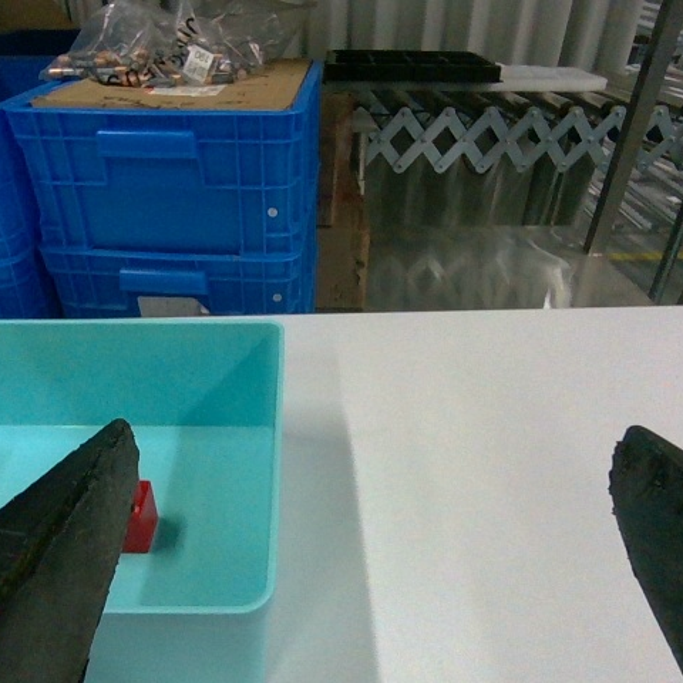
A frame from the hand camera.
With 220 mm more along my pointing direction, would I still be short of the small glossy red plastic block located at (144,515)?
No.
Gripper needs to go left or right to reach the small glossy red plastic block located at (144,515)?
Left.
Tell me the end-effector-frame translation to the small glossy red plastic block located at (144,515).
Left: 100 mm, then down: 194 mm, then forward: 177 mm.
